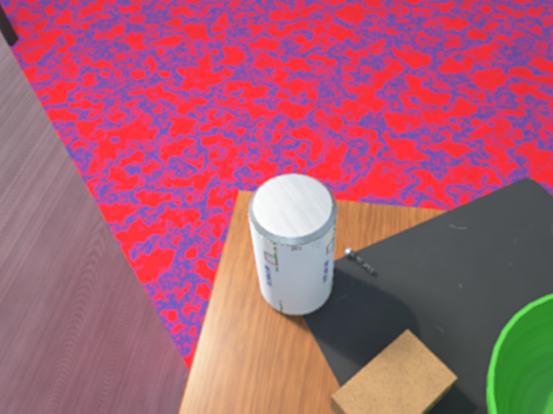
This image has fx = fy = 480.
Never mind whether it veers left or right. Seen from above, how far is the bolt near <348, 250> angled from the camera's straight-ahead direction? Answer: 39 deg.
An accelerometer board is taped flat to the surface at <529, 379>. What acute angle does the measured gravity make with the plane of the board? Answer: 53 deg.
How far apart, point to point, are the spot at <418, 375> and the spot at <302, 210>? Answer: 6 inches.
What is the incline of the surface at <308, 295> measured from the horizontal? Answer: 90 deg.
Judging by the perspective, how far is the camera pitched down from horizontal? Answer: 53 deg.
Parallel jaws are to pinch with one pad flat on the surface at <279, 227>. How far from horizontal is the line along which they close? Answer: 90 deg.
